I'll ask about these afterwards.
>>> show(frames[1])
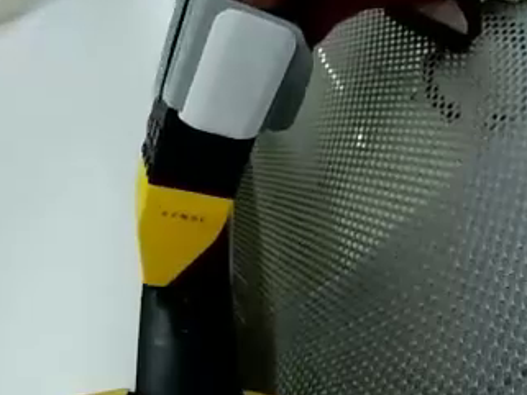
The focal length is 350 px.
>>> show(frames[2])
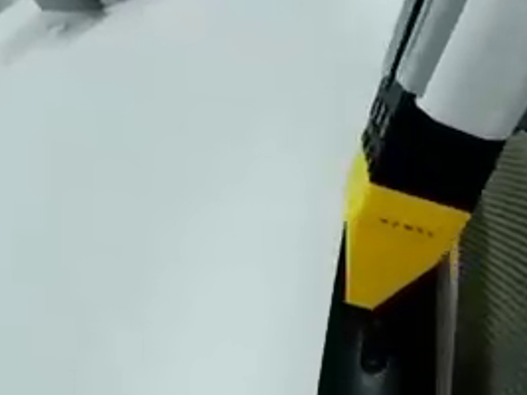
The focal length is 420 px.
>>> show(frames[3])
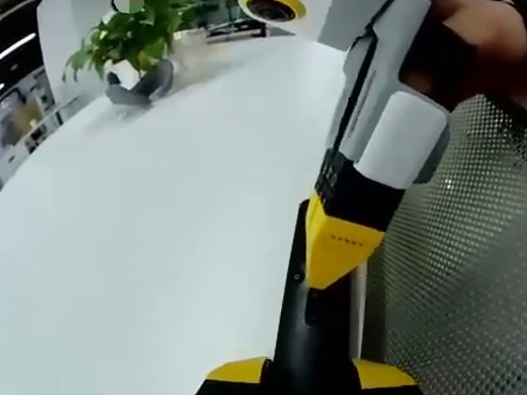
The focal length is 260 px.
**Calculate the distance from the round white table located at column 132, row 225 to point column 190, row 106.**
11.1 inches.

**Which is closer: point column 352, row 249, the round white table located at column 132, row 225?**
Point column 352, row 249.

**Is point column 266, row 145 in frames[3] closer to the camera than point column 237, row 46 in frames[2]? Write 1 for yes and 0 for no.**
1

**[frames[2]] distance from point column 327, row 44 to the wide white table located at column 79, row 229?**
8.3 inches.

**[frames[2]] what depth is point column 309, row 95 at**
9.8 inches.

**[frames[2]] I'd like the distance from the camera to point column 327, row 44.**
11.6 inches.

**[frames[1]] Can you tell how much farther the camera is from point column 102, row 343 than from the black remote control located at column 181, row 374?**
1.1 inches.

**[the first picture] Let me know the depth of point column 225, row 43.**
3.2 inches.

